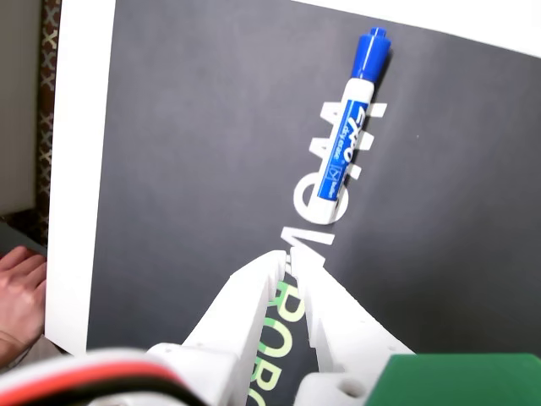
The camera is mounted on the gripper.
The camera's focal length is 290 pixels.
**Question:** What is the direct line distance between the spot at pixel 188,88 and the spot at pixel 70,73? Give it in millimetres.
**Answer:** approximately 140 millimetres

**Question:** Tell me how far into the scene the spot at pixel 418,308 sits, measured from the camera. Give it in millimetres.
**Answer:** approximately 218 millimetres

**Question:** Find the depth of the spot at pixel 86,215. Give it in millimetres.
**Answer:** approximately 320 millimetres

**Question:** I want to know how far the spot at pixel 226,156 is from the camera. Give it in millimetres.
**Answer:** approximately 246 millimetres

**Question:** The spot at pixel 445,35 is how far from the camera? Give it in millimetres.
**Answer:** approximately 177 millimetres

**Question:** I need to know: is the spot at pixel 273,211 nearer the camera than the spot at pixel 70,73 is? (Y/N)
**Answer:** Y

**Question:** From this vantage point, how far off is the spot at pixel 188,88? Give it in millimetres.
**Answer:** approximately 244 millimetres

